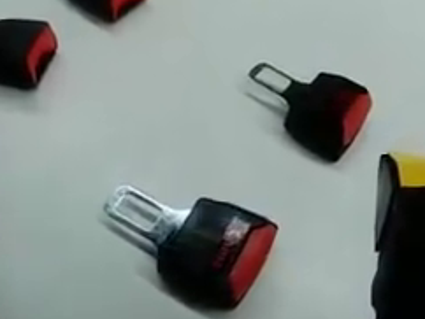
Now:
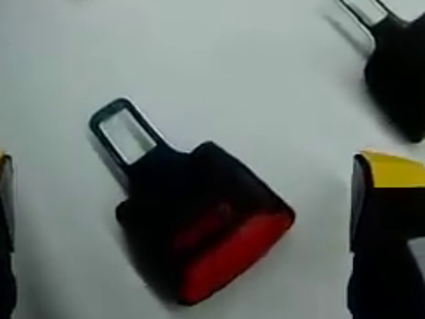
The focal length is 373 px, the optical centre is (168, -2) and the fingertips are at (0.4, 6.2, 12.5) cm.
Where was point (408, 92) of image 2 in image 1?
[321, 130]
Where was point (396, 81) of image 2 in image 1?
[310, 126]
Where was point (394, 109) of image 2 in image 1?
[313, 144]
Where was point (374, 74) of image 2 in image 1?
[292, 125]
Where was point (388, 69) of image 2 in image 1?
[302, 119]
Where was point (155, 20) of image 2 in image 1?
[116, 121]
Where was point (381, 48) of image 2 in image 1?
[294, 106]
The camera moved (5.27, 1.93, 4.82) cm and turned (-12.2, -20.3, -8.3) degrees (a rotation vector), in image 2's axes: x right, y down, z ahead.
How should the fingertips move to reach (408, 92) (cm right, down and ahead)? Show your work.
In image 1: (321, 130)
Lens distortion: too large to triangulate
Estimated depth ≈ 13.1 cm
Right of the camera ≈ 10.2 cm
Down from the camera ≈ 4.0 cm
From the fingertips = (right, down, depth) - fingertips = (10.2, 4.0, 13.1) - (0.4, 6.2, 12.5) = (9.8, -2.2, 0.6) cm
Between the fingers? no
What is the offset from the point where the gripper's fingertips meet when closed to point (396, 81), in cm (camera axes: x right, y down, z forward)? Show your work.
In image 1: (310, 126)
Lens distortion: too large to triangulate
Estimated depth ≈ 13.7 cm
Right of the camera ≈ 9.9 cm
Down from the camera ≈ 3.6 cm
From the fingertips = (right, down, depth) - fingertips = (9.9, 3.6, 13.7) - (0.4, 6.2, 12.5) = (9.5, -2.6, 1.2) cm
Between the fingers? no
